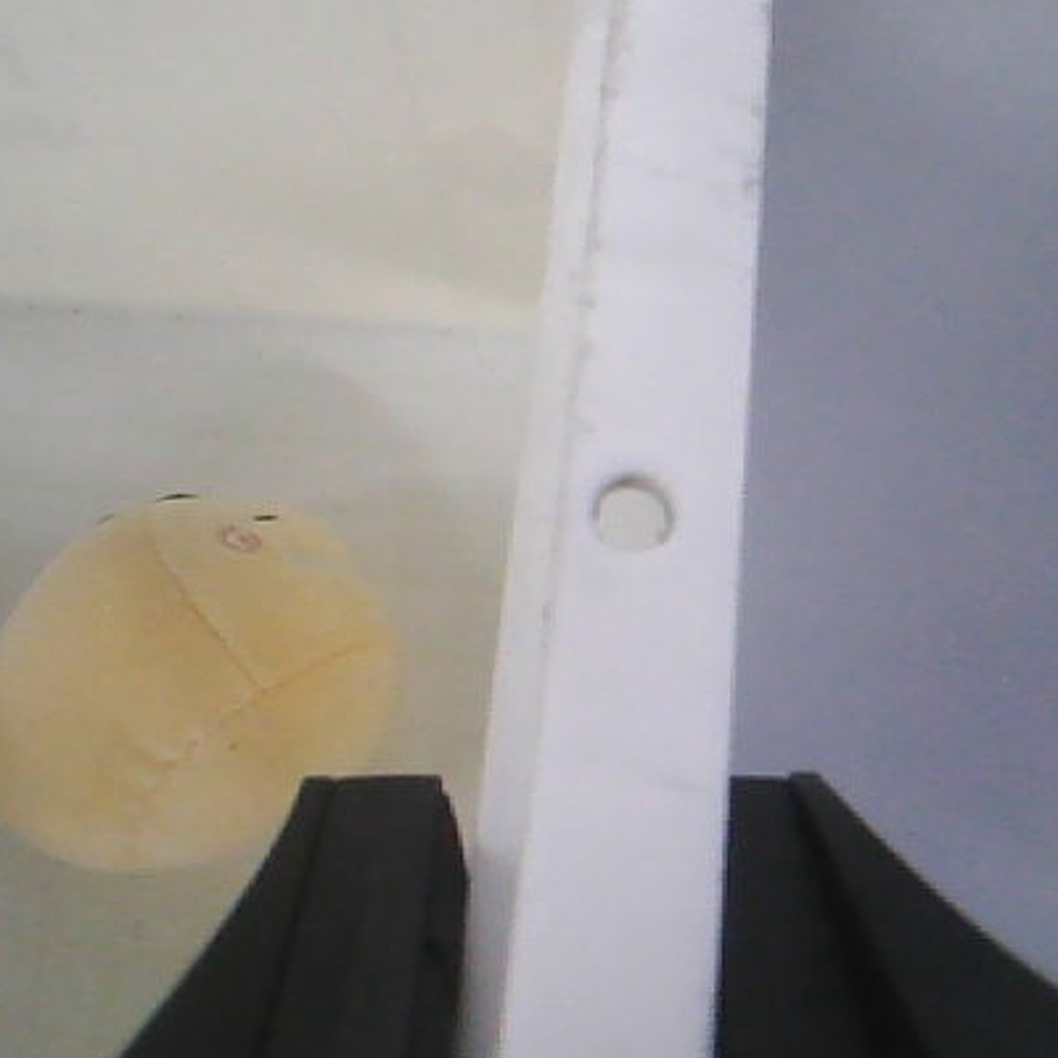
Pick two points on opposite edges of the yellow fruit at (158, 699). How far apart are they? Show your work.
Physical size ≈ 9.0 cm
Opposite edges: (2, 820), (348, 553)
Size in the image = √((348 − 2)² + (820 − 553)²) = 437 px
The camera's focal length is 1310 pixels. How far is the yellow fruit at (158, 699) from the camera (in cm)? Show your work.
Distance = focal length × physical size / size in the image = 1310 × 9.0 / 437 = 27.0 cm
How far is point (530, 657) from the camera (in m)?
0.098
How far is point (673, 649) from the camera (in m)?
0.096
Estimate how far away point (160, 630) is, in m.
0.256
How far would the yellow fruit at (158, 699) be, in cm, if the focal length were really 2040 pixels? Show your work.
Distance = focal length × physical size / size in the image = 2040 × 9.0 / 437 = 42.0 cm
